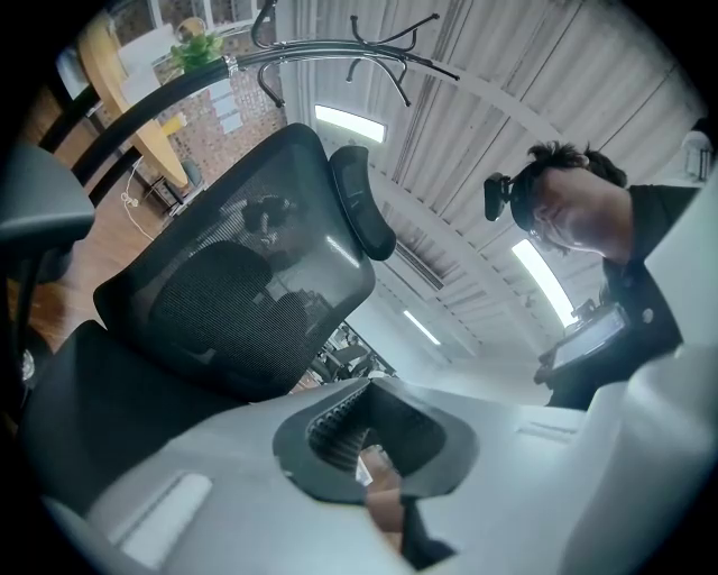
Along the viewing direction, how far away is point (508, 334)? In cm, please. Roughly 233.8 centimetres.
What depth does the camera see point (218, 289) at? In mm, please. Estimated at 220 millimetres.
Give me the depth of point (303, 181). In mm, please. It's roughly 298 millimetres from the lens.
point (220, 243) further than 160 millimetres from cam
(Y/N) Y
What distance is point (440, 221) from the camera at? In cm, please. Its depth is about 209.6 centimetres.
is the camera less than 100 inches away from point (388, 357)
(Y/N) N
